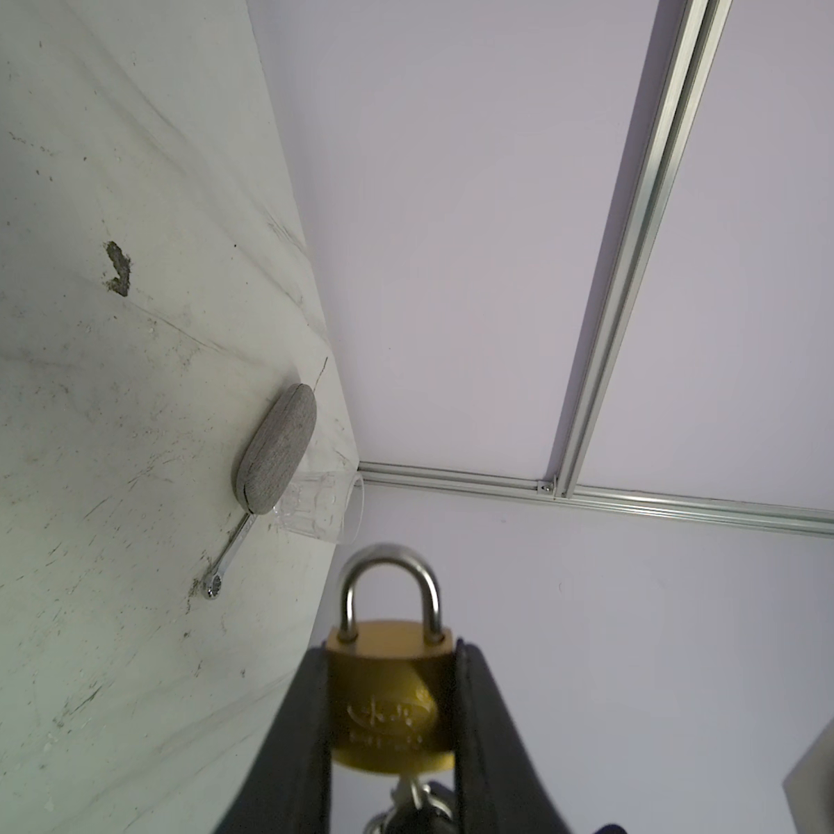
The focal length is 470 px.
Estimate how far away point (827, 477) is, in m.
0.729
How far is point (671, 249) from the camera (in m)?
0.515
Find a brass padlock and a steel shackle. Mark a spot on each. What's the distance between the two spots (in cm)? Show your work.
Brass padlock: at (389, 658), depth ≈ 8.3 cm
Steel shackle: at (380, 554), depth ≈ 9.8 cm
Gap across the image ≈ 1.3 cm
Depth gap = 9.8 - 8.3 = 1.5 cm
Distance = sqrt(gap across the image^2 + depth gap^2) = sqrt(1.3^2 + 1.5^2) = 2.0 cm
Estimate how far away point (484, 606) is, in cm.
78.5
